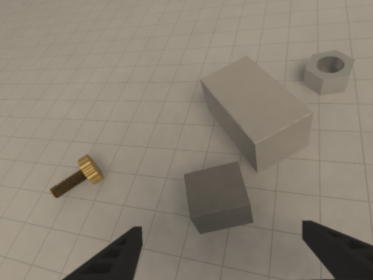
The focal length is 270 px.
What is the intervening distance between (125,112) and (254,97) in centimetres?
13.4

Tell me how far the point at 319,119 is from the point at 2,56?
440mm

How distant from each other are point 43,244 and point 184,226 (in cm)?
10.9

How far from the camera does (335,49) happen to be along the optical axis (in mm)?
251

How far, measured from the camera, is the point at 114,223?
7.89 inches

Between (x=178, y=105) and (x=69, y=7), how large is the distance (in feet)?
1.105

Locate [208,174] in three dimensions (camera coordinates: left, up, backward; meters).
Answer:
(-0.014, -0.022, -0.172)

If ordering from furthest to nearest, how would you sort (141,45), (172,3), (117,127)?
(172,3) > (141,45) > (117,127)

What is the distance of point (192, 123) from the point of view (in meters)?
0.240

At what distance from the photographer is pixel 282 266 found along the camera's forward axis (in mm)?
158

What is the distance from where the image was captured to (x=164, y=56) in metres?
0.310

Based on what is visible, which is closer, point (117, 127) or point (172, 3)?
point (117, 127)

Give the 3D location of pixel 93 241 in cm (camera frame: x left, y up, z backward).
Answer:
(6.6, -7.3, -19.6)

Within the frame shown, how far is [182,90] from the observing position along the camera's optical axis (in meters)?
0.269

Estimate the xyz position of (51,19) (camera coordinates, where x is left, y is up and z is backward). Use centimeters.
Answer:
(22.1, 19.8, -45.2)

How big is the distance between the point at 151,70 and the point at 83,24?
184 millimetres

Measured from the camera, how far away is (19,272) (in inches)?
7.71

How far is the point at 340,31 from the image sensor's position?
264 millimetres

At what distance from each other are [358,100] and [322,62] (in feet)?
0.139

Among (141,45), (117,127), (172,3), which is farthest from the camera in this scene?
(172,3)

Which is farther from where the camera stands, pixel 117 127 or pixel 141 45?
pixel 141 45

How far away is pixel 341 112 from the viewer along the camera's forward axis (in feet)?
0.688
